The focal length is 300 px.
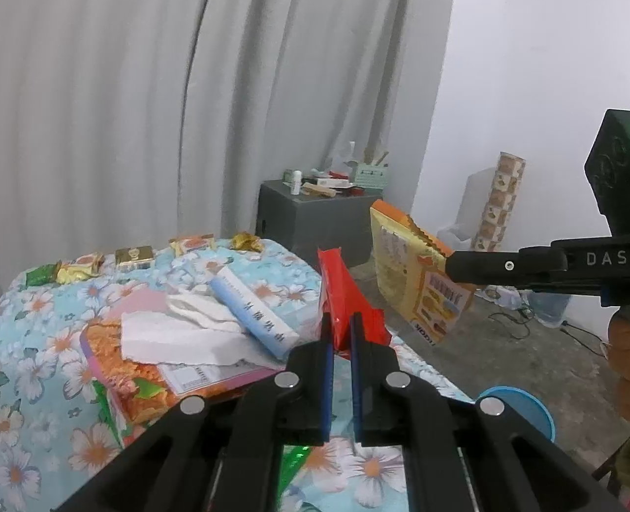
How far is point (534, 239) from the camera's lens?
4.733 feet

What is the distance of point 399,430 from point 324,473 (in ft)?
0.650

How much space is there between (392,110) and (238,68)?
90.9 cm

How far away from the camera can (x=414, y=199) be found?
5.000ft

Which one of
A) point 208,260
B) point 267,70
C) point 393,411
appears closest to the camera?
point 393,411

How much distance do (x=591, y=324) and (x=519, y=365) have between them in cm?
82.7

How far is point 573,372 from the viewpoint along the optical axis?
92.0cm

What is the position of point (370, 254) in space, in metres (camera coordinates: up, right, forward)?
(0.007, 0.312, 1.680)

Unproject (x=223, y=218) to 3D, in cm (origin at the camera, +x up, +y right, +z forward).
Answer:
(16.5, -41.0, 130.0)

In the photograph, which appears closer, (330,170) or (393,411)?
(393,411)

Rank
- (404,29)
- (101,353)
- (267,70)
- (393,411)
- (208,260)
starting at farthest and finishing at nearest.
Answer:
1. (404,29)
2. (267,70)
3. (208,260)
4. (101,353)
5. (393,411)

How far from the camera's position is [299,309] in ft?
1.407

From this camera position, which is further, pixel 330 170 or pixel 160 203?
pixel 330 170

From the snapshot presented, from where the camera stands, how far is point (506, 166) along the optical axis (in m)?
1.377

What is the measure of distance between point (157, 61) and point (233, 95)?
1.125 feet

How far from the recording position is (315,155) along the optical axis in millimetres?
1547

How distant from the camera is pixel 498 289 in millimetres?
1405

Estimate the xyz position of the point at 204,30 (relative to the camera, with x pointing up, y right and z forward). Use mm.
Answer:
(824, -433, 837)

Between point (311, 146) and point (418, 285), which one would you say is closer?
point (418, 285)

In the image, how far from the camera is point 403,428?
0.066 m

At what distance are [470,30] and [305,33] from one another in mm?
926

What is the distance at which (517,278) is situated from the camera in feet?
0.440

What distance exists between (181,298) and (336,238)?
1.182 meters
